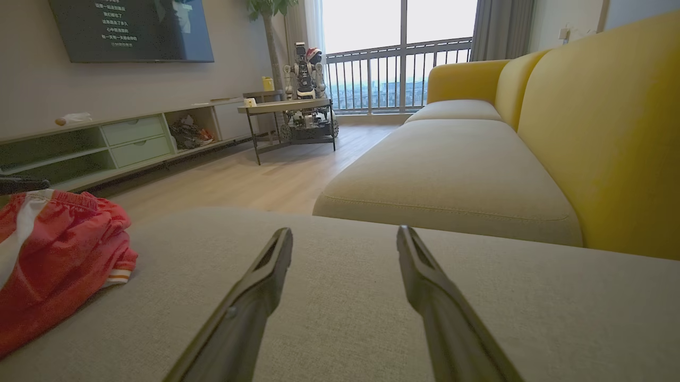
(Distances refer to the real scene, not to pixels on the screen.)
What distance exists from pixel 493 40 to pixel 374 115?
5.409ft

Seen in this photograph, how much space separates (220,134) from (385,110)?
2.418 m

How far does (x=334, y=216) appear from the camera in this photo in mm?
624

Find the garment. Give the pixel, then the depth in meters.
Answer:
(59, 260), 0.266 meters

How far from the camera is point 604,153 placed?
1.518 feet

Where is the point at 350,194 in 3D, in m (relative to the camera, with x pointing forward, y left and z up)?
(0.622, -0.024, 0.043)

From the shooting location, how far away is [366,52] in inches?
143.72

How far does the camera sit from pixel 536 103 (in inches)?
39.05

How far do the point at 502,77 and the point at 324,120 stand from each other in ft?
6.129

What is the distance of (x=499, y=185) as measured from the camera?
55.3cm

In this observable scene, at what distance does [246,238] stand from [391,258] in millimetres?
216

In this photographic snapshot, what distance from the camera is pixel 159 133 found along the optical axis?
2000 mm

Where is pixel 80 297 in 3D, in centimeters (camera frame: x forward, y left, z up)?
(27.7, 28.6, -9.4)

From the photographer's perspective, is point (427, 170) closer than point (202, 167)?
Yes

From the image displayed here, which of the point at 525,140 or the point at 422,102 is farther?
the point at 422,102

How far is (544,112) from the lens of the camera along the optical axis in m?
0.861

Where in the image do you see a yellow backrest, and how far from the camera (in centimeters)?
(611, 133), 44.9 centimeters

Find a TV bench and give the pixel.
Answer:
(105, 143)

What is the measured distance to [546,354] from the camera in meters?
0.188

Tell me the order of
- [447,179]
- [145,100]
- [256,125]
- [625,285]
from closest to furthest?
[625,285] < [447,179] < [145,100] < [256,125]
